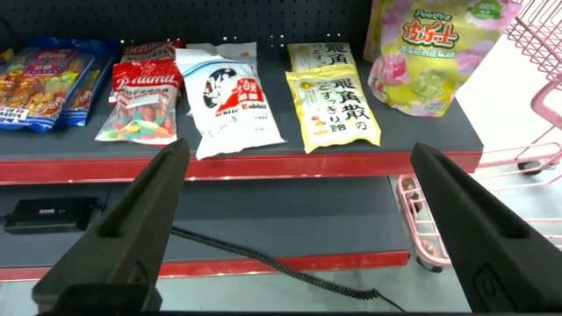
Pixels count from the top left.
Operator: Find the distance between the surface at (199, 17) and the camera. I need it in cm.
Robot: roughly 54.2 cm
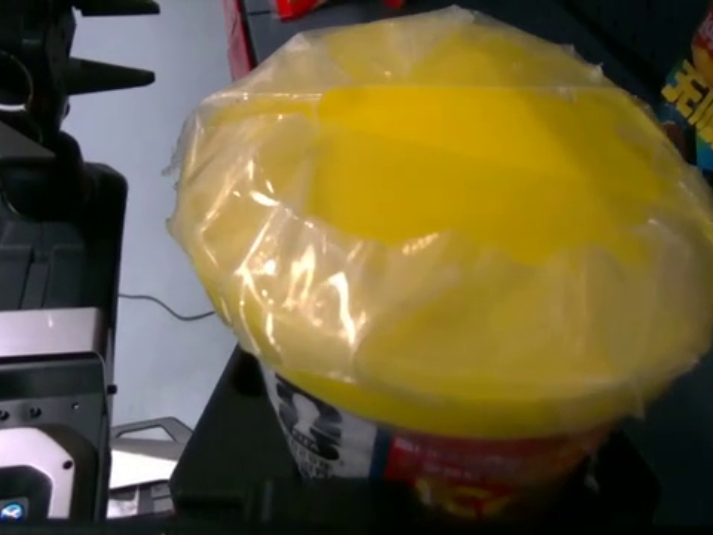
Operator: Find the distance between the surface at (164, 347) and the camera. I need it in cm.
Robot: roughly 125.4 cm
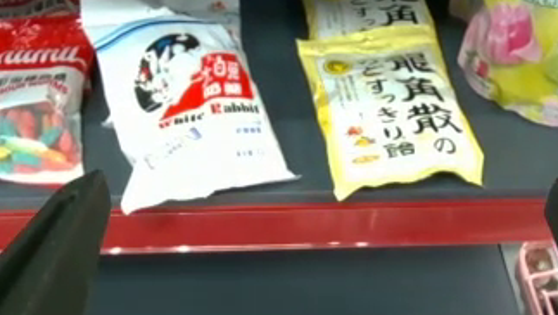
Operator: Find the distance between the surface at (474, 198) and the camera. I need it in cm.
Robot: roughly 43.6 cm
